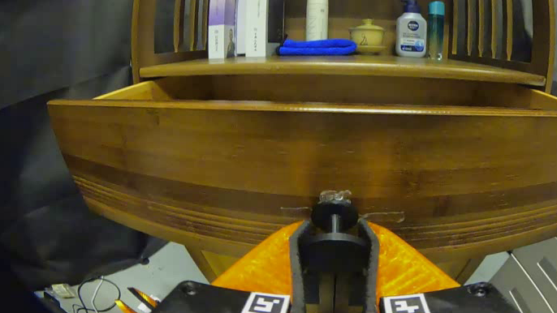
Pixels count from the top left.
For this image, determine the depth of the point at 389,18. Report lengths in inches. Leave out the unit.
19.3
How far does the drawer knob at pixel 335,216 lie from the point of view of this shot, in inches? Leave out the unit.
5.3
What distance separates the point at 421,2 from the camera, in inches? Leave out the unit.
17.7
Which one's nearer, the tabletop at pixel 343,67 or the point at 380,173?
point at 380,173
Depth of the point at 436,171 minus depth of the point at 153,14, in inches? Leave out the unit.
-6.5
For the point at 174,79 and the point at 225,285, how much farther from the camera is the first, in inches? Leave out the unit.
9.9
